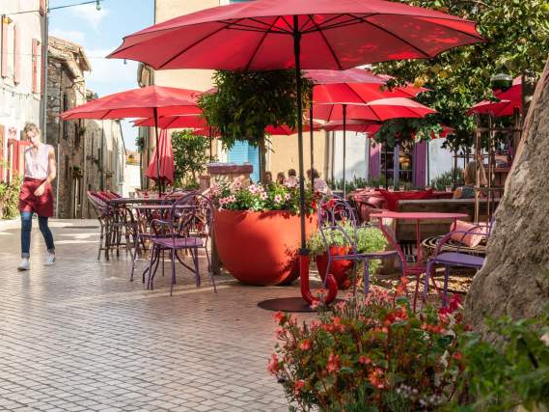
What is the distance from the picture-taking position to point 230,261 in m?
8.29

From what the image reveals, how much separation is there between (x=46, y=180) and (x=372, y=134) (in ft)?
31.0

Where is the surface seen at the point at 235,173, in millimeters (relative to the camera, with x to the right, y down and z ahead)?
(-471, -401, 9831)

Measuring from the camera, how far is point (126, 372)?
4.62 meters

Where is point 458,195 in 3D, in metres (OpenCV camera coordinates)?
(2.78, -0.16, 12.17)

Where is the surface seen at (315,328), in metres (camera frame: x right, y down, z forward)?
(0.16, 0.48, 3.13)

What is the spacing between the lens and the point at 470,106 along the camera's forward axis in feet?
52.3

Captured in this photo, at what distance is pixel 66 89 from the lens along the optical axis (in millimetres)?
33549

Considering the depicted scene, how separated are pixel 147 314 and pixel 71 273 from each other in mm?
3072

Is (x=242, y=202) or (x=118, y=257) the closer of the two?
(x=242, y=202)

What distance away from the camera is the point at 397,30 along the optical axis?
668 cm

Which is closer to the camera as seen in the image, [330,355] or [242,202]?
[330,355]

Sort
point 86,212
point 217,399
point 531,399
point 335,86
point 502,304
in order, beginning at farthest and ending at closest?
point 86,212 > point 335,86 > point 217,399 > point 502,304 > point 531,399

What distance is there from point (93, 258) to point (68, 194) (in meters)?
24.3

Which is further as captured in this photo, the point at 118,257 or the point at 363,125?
the point at 363,125

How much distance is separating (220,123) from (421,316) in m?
6.15

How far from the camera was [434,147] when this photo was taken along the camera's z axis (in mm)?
22887

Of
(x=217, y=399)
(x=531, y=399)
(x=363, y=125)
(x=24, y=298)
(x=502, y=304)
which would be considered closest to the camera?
(x=531, y=399)

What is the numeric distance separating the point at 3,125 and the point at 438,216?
17.3 metres

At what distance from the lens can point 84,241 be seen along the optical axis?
1443 centimetres

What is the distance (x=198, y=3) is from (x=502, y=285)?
2151 cm

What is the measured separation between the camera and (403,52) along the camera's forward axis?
23.2ft

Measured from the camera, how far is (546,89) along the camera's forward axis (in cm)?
283
